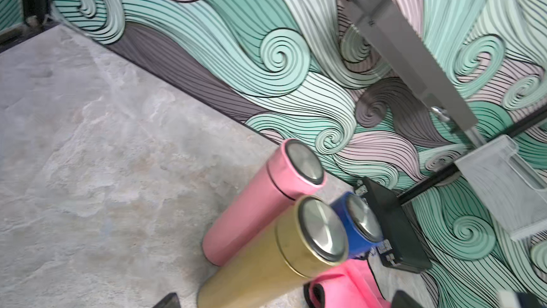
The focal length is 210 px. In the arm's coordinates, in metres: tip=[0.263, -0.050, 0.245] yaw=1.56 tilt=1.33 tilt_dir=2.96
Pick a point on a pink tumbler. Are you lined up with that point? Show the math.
Pink tumbler: at (288, 178)
Spot straight below the gripper: below the picture
Gap right in the picture ~ 0.031 m
Gap up in the picture ~ 0.121 m
Picture right, in the arm's axes = (cos(yaw), sin(yaw)) = (cos(1.56), sin(1.56)) = (0.011, 1.000)
Picture up, in the arm's axes = (-sin(yaw), cos(yaw)) = (-1.000, 0.011)
Move = gap right * picture right + gap up * picture up = 0.031 * (0.011, 1.000) + 0.121 * (-1.000, 0.011) = (-0.121, 0.032) m
Goal = tip + move = (0.263, -0.050) + (-0.121, 0.032) = (0.142, -0.018) m
Length of the move = sqrt((-0.121)**2 + 0.032**2) = 0.125 m
Lined up (within 0.02 m)? 0.125 >= 0.02, so no
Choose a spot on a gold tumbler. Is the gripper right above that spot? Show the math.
Gold tumbler: at (301, 245)
Spot straight below the gripper: below the picture
Gap right in the picture ~ 0.041 m
Gap up in the picture ~ 0.053 m
Picture right, in the arm's axes = (cos(yaw), sin(yaw)) = (cos(1.56), sin(1.56)) = (0.011, 1.000)
Picture up, in the arm's axes = (-sin(yaw), cos(yaw)) = (-1.000, 0.011)
Move = gap right * picture right + gap up * picture up = 0.041 * (0.011, 1.000) + 0.053 * (-1.000, 0.011) = (-0.053, 0.042) m
Goal = tip + move = (0.263, -0.050) + (-0.053, 0.042) = (0.210, -0.008) m
Length of the move = sqrt((-0.053)**2 + 0.042**2) = 0.068 m
Lined up (within 0.02 m)? 0.068 >= 0.02, so no
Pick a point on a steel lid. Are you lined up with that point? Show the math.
Steel lid: at (322, 227)
Spot straight below the gripper: below the picture
Gap right in the picture ~ 0.057 m
Gap up in the picture ~ 0.071 m
Picture right, in the arm's axes = (cos(yaw), sin(yaw)) = (cos(1.56), sin(1.56)) = (0.011, 1.000)
Picture up, in the arm's axes = (-sin(yaw), cos(yaw)) = (-1.000, 0.011)
Move = gap right * picture right + gap up * picture up = 0.057 * (0.011, 1.000) + 0.071 * (-1.000, 0.011) = (-0.070, 0.058) m
Goal = tip + move = (0.263, -0.050) + (-0.070, 0.058) = (0.193, 0.008) m
Length of the move = sqrt((-0.070)**2 + 0.058**2) = 0.091 m
Lined up (within 0.02 m)? 0.091 >= 0.02, so no
